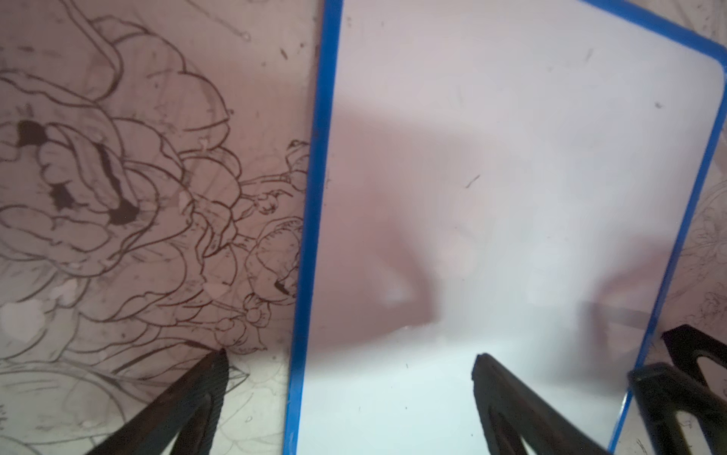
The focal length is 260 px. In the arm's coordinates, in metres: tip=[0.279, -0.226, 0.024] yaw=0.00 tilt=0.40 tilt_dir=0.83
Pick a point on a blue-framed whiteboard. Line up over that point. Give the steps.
Blue-framed whiteboard: pixel (652, 21)
Spot straight below the gripper: (343, 344)
Error right in the picture ≈ 0.141 m
Error up in the picture ≈ 0.128 m
Picture right, in the arm's axes = (cos(yaw), sin(yaw)) = (cos(0.00), sin(0.00)) = (1.000, 0.000)
Picture up, in the arm's axes = (-sin(yaw), cos(yaw)) = (0.000, 1.000)
Move = error right · picture right + error up · picture up = 0.141 · (1.000, 0.000) + 0.128 · (0.000, 1.000) = (0.141, 0.128) m
Target = tip + move = (0.279, -0.226) + (0.141, 0.128) = (0.420, -0.098) m
Length of the move = √(0.141² + 0.128²) = 0.190 m
Lined up already (within 0.02 m)? 0.190 ≥ 0.02, so no
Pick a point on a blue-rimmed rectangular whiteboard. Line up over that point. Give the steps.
Blue-rimmed rectangular whiteboard: pixel (516, 127)
Spot straight below the gripper: (343, 344)
Error right in the picture ≈ 0.074 m
Error up in the picture ≈ 0.084 m
Picture right, in the arm's axes = (cos(yaw), sin(yaw)) = (cos(0.00), sin(0.00)) = (1.000, 0.000)
Picture up, in the arm's axes = (-sin(yaw), cos(yaw)) = (0.000, 1.000)
Move = error right · picture right + error up · picture up = 0.074 · (1.000, 0.000) + 0.084 · (0.000, 1.000) = (0.074, 0.084) m
Target = tip + move = (0.279, -0.226) + (0.074, 0.084) = (0.353, -0.142) m
Length of the move = √(0.074² + 0.084²) = 0.112 m
Lined up already (within 0.02 m)? 0.112 ≥ 0.02, so no
